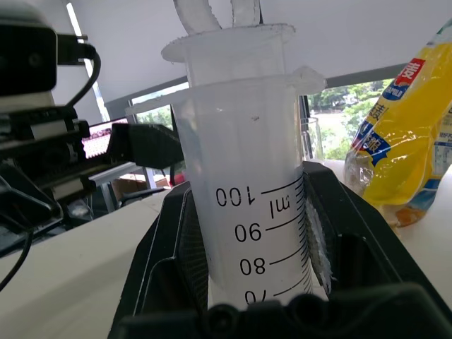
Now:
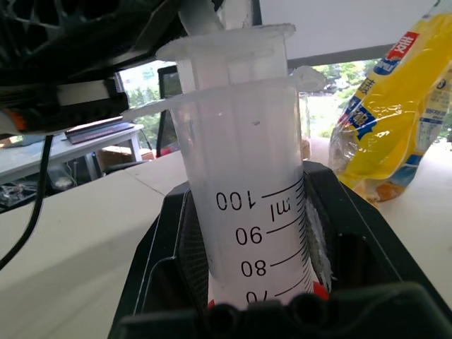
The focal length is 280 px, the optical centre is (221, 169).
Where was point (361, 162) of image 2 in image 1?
[378, 187]
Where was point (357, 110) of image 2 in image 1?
[369, 136]
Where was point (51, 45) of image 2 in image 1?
moved
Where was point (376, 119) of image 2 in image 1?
[389, 146]
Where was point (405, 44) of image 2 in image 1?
[412, 70]
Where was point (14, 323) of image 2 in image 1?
out of view
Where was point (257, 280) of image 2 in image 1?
moved
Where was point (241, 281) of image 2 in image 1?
moved
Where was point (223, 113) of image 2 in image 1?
moved
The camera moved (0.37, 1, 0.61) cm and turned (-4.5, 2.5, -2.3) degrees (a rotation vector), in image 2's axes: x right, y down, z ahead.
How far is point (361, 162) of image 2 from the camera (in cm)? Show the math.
Match in image 1: (378, 187)
Lens distortion: small
Without the rotation = (378, 187) rotated by (4.5, -2.5, 2.3) degrees = (362, 171)
Shift in y = 171 - 162 = 9 px, too small to triangulate
Depth by eye ≈ 28.1 cm
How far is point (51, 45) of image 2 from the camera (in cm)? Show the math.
Match in image 1: it moved, so can't triangulate
Depth by eye ≈ 6.8 cm
